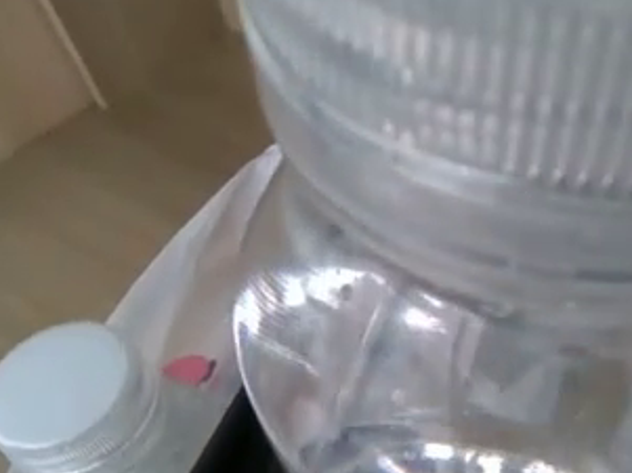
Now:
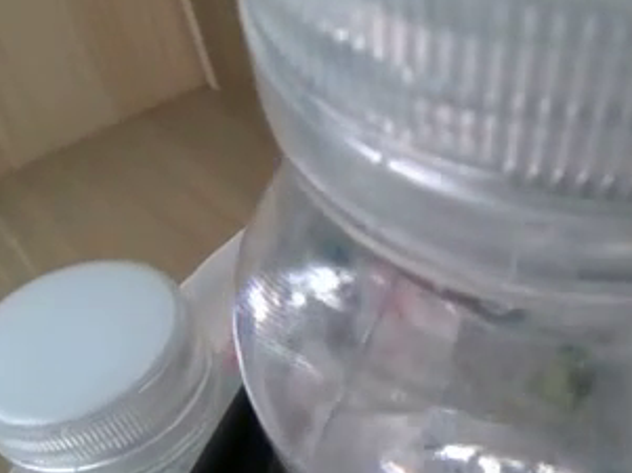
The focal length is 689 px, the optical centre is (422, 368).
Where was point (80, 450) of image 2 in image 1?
[76, 460]
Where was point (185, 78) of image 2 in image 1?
[72, 99]
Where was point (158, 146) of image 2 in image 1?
[59, 172]
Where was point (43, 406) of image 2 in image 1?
[47, 434]
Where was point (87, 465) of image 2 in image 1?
[82, 469]
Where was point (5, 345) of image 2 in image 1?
[8, 397]
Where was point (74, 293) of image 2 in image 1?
[49, 351]
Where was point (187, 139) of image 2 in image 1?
[86, 162]
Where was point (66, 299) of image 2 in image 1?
[44, 356]
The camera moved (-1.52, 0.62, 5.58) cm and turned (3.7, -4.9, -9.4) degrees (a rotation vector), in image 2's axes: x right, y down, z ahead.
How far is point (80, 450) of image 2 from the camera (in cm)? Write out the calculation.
Same point in image 1: (76, 460)
Lens distortion: small
Without the rotation = (76, 460) rotated by (-3.7, 4.9, 9.4) degrees = (131, 450)
Disparity in x = 131 - 80 = 51 px
Pixels from centre = 131 - 422 = -291 px
Depth = (focal length * move right - pixels from centre * move ahead) / disparity = (689 * (-1.52) - (-291) * 5.58) / 51 = (-1047.28 - (-1623.78)) / 51 = 576.5 / 51 = 11.3 cm
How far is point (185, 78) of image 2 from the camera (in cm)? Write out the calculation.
Same point in image 1: (72, 99)
Lens distortion: small
Without the rotation = (72, 99) rotated by (-3.7, 4.9, 9.4) degrees = (192, 112)
Disparity in y = 112 - 78 = 34 px
Pixels from centre = 112 - 368 = -256 px
Depth = (focal length * move down - pixels from centre * move ahead) / disparity = (689 * 0.62 - (-256) * 5.58) / 34 = (427.18 - (-1428.48)) / 34 = 1855.66 / 34 = 54.6 cm
